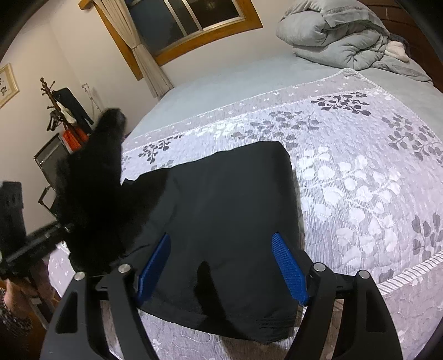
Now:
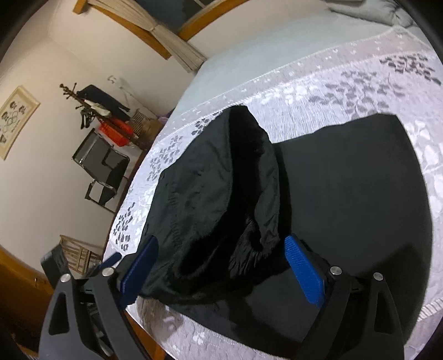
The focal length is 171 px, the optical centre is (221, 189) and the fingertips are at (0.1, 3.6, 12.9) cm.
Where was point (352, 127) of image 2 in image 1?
[238, 151]
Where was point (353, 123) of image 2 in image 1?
[239, 149]
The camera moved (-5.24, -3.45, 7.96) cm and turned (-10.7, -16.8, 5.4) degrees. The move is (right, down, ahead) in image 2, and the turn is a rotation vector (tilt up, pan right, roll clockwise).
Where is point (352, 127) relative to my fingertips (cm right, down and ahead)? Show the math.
In image 1: (238, 151)
Lens distortion: too large to triangulate
Depth by eye ≈ 11.2 cm
Right of the camera ≈ 11.8 cm
Down from the camera ≈ -5.6 cm
Offset = (right, down, depth) − fingertips = (11.8, -5.6, 11.2) − (0.1, 3.6, 12.9) = (11.7, -9.2, -1.7) cm
Between the fingers? no
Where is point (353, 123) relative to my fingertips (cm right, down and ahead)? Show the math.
In image 1: (239, 149)
Lens distortion: too large to triangulate
Depth by eye ≈ 11.2 cm
Right of the camera ≈ 12.1 cm
Down from the camera ≈ -6.0 cm
Offset = (right, down, depth) − fingertips = (12.1, -6.0, 11.2) − (0.1, 3.6, 12.9) = (12.0, -9.6, -1.7) cm
Between the fingers? no
